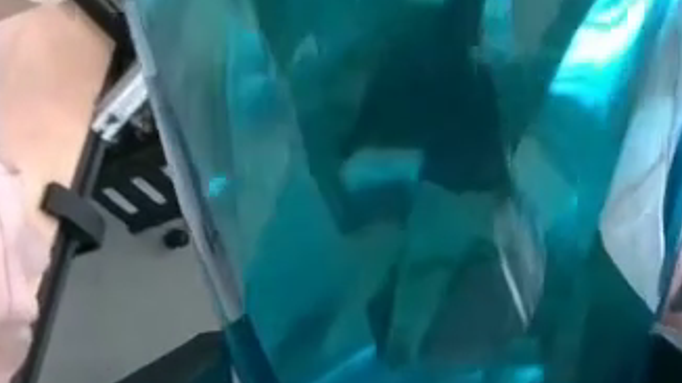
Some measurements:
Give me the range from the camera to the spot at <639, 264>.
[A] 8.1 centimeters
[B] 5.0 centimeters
[A]
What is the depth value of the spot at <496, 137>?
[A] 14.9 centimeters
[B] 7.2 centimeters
[B]
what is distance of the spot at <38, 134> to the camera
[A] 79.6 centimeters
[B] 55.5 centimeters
[B]
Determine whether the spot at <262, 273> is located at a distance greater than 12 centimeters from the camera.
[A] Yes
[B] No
[B]
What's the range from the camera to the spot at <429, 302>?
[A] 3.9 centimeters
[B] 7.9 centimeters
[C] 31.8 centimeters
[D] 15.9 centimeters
[B]
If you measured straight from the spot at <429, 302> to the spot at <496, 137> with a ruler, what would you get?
2.1 centimeters.
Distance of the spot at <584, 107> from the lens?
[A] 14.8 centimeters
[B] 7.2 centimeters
[B]
